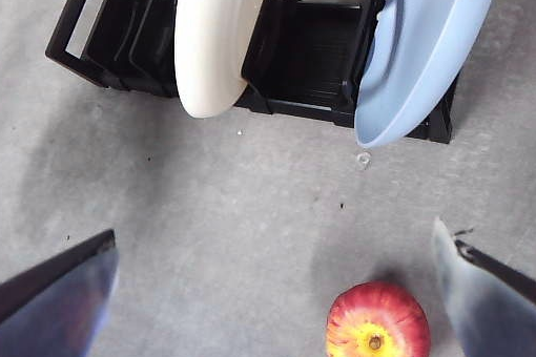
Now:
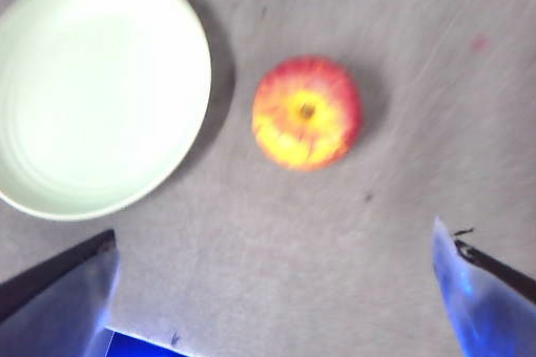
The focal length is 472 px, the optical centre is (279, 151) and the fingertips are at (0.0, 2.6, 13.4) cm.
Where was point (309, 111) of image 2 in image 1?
[377, 340]
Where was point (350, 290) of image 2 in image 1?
out of view
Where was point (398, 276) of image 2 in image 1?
out of view
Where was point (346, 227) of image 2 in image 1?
out of view
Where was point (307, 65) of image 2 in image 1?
[376, 298]
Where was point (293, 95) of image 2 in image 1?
[362, 327]
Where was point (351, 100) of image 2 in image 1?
[417, 338]
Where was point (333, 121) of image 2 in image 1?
out of view
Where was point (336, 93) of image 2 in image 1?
[404, 332]
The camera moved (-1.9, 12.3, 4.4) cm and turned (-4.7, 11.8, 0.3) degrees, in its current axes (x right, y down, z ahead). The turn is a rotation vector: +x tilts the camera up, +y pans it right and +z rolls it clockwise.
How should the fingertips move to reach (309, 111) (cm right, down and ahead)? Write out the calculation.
Match in image 1: (377, 340)
Lens distortion: small
With the camera's turn undone = (377, 340) rotated by (4.7, -11.8, -0.3) degrees = (278, 293)
Shift in y = 293 - 111 = 182 px
Pixels from centre = 293 - 151 = 142 px
Depth = (focal length * move down - pixels from centre * move ahead) / shift = (472 * 12.3 - 142 * 4.4) / 182 = (5805.6 - 624.8) / 182 = 5180.8 / 182 = 28.5 cm
Right of the camera = (x - centre x) * depth / focal length = (309 - 279) * 28.5 / 472 = 1.8 cm
Down from the camera = (y - centre y) * depth / focal length = (111 - 151) * 28.5 / 472 = -2.4 cm
From the fingertips = (right, down, depth) - fingertips = (1.8, -2.4, 28.5) - (0.0, 2.6, 13.4) = (1.8, -5.0, 15.1) cm
Is that point where the fingertips would close? no
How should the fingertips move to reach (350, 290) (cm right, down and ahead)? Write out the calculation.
Match in image 1: out of view, so can't triangulate
Depth ~ 31.0 cm
Right of the camera = (x - centre x) * depth / focal length = (350 - 279) * 31.0 / 472 = 4.7 cm
Down from the camera = (y - centre y) * depth / focal length = (290 - 151) * 31.0 / 472 = 9.1 cm
From the fingertips = (right, down, depth) - fingertips = (4.7, 9.1, 31.0) - (0.0, 2.6, 13.4) = (4.7, 6.5, 17.6) cm
Is that point where the fingertips would close? no
